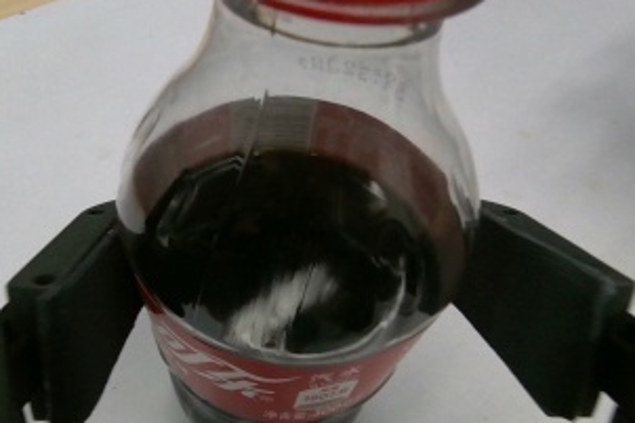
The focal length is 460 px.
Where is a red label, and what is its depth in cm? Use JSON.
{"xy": [268, 392], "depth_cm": 8.3}
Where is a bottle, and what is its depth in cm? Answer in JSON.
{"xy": [295, 200], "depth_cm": 6.9}
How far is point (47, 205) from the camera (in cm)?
20.0
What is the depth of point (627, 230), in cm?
20.8
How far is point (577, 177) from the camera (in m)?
0.226
